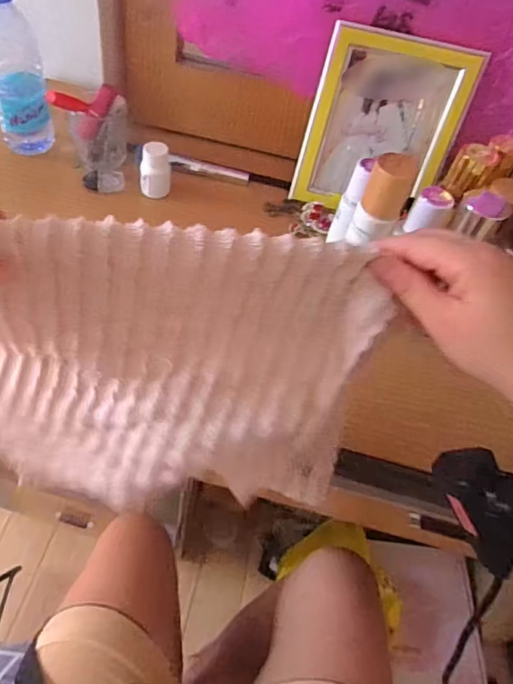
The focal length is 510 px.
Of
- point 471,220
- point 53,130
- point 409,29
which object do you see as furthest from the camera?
point 53,130

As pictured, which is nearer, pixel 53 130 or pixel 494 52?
pixel 494 52

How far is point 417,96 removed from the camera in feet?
1.91

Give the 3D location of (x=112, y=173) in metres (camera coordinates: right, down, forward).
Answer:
(-0.192, -0.225, 0.640)

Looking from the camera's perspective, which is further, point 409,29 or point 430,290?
point 409,29

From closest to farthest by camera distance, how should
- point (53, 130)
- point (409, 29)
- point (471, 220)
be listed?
point (471, 220)
point (409, 29)
point (53, 130)

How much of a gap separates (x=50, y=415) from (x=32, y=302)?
110 mm

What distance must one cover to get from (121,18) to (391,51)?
0.33 m

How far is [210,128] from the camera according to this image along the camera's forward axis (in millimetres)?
703

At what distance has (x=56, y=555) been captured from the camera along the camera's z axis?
1.02 metres

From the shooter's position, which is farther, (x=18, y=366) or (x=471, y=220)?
(x=471, y=220)

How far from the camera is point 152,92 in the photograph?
65.7cm

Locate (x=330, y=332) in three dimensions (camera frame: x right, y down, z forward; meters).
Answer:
(0.048, -0.008, 0.347)

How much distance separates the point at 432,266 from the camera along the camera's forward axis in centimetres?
30.3

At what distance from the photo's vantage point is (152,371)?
1.193 ft

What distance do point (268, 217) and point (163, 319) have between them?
0.37 m

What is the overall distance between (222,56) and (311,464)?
1.517 feet

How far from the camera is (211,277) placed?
1.017ft

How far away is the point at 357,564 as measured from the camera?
2.322ft

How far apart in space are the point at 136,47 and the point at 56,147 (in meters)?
0.18

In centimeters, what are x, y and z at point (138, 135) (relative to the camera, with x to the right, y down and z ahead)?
(-17.4, -30.4, 70.4)

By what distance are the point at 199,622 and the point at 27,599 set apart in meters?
0.32

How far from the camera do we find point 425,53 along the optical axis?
21.87 inches
